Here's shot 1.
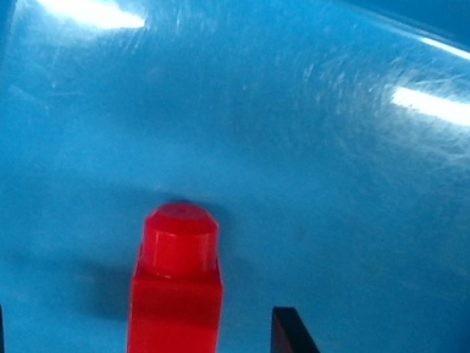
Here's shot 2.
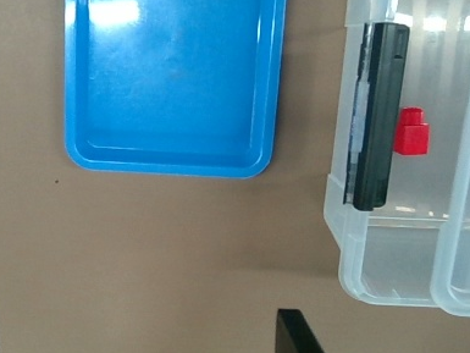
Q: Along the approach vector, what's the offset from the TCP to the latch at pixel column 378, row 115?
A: Around 28.0 cm.
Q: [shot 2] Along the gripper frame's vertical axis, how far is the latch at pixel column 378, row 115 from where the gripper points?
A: 7.7 cm up.
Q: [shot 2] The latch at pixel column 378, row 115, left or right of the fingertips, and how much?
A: 20.6 cm right.
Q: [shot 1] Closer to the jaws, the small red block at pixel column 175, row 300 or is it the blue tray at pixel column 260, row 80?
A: The small red block.
